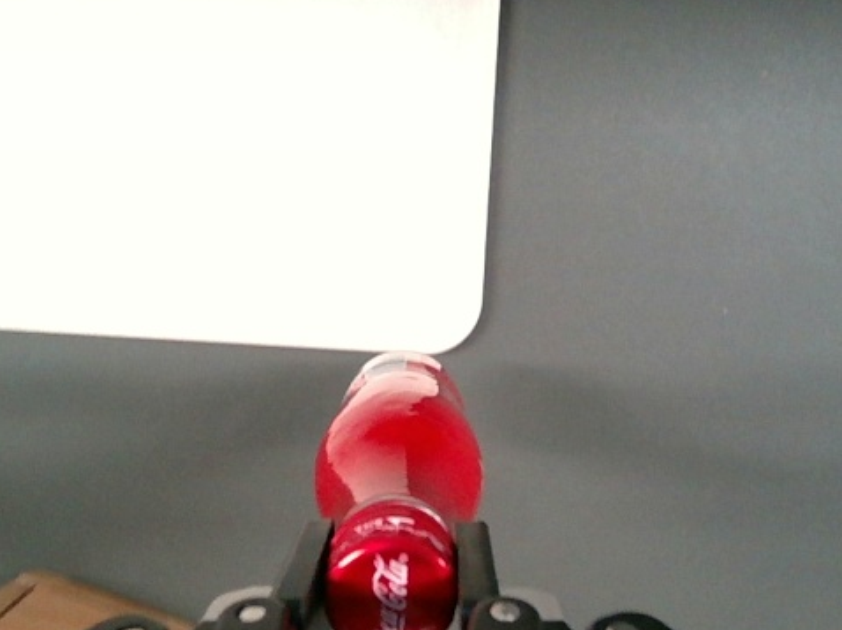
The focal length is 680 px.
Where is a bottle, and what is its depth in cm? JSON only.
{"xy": [398, 470], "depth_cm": 16.0}
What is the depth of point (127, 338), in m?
0.44
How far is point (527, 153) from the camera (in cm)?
41.2
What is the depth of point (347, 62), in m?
0.41
